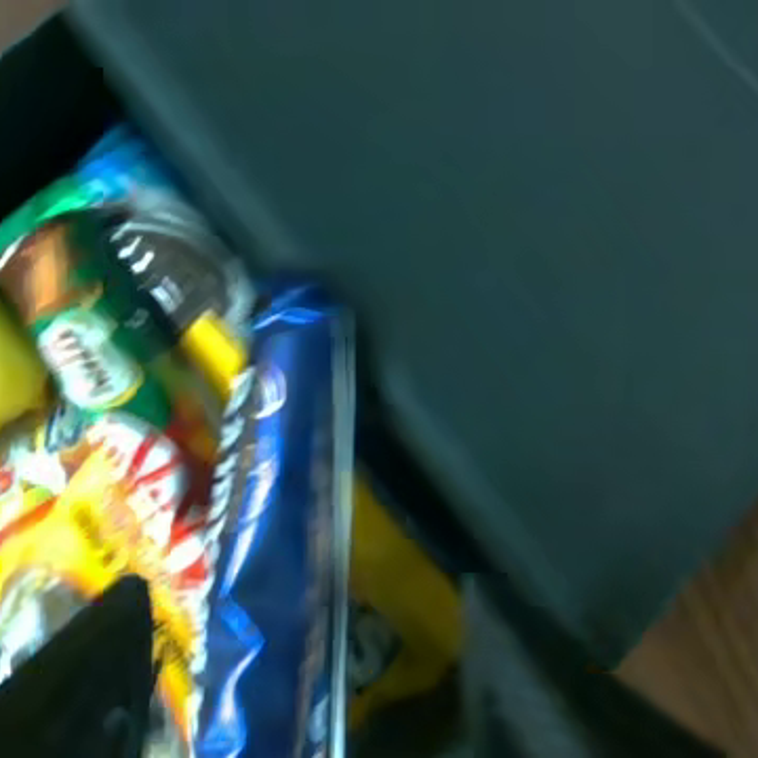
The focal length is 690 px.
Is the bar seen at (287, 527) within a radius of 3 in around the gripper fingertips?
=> yes
